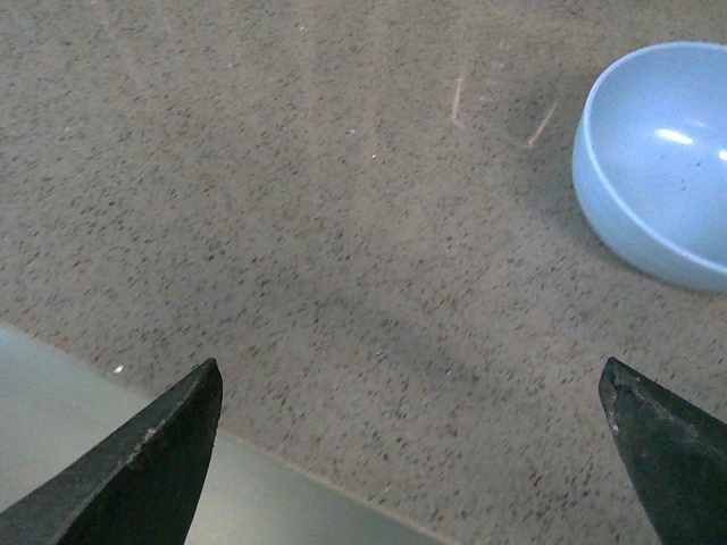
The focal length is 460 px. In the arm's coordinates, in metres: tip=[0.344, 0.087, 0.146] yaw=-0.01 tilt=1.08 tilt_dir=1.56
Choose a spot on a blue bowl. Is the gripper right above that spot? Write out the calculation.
Blue bowl: pixel (650, 152)
Where the gripper would land: (377, 464)
Error right in the picture ≈ 0.163 m
Error up in the picture ≈ 0.172 m
Picture right, in the arm's axes = (cos(yaw), sin(yaw)) = (cos(-0.01), sin(-0.01)) = (1.000, -0.010)
Picture up, in the arm's axes = (-sin(yaw), cos(yaw)) = (0.010, 1.000)
Move = error right × picture right + error up × picture up = 0.163 × (1.000, -0.010) + 0.172 × (0.010, 1.000) = (0.165, 0.170) m
New position = tip + move = (0.344, 0.087) + (0.165, 0.170) = (0.509, 0.257) m
Distance to move = √(0.165² + 0.170²) = 0.237 m
Lined up (within 0.02 m)? 0.237 ≥ 0.02, so no
